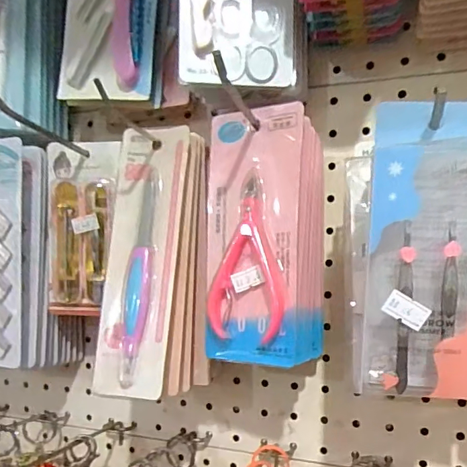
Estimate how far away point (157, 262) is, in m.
0.29
